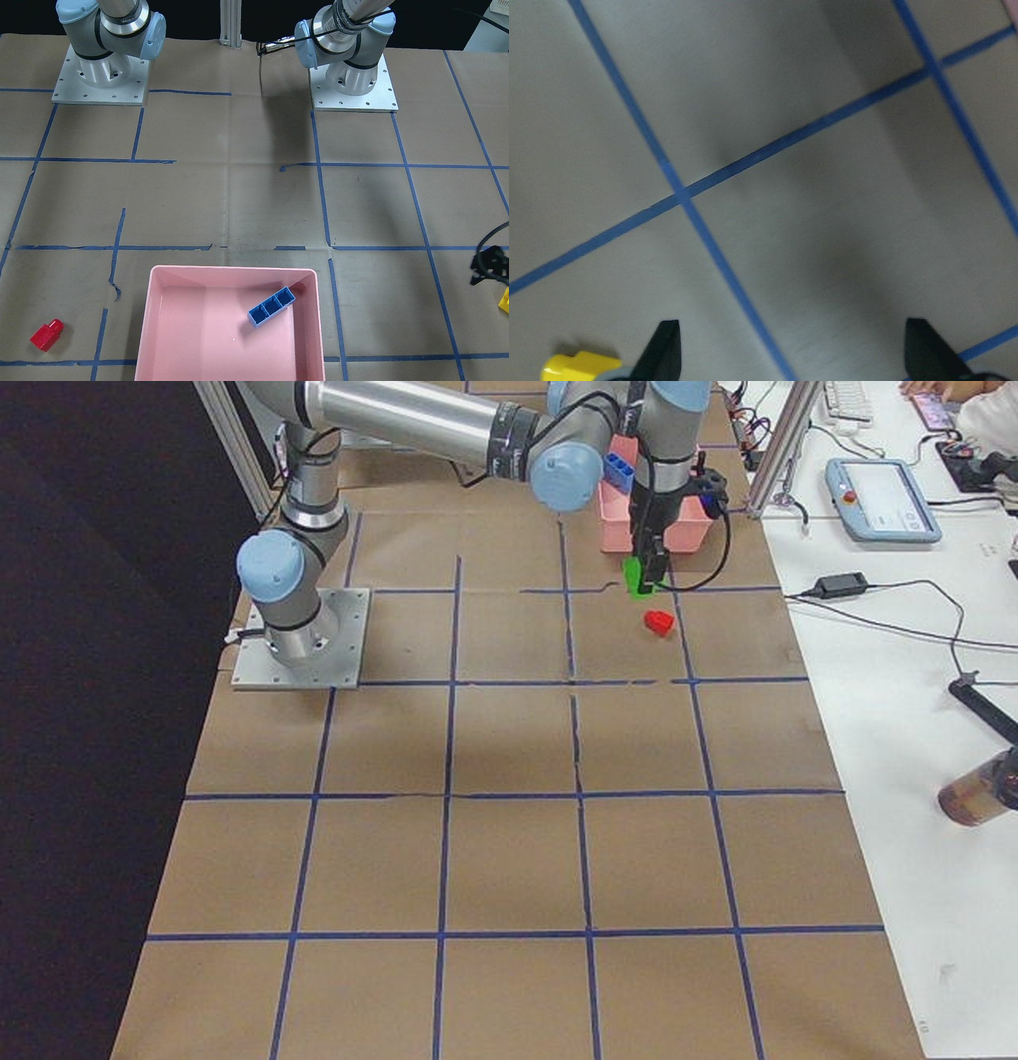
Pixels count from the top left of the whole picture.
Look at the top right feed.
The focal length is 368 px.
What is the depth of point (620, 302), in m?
0.318
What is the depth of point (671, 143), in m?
0.302
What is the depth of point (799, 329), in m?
0.319
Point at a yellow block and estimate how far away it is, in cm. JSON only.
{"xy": [581, 367], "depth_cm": 30.7}
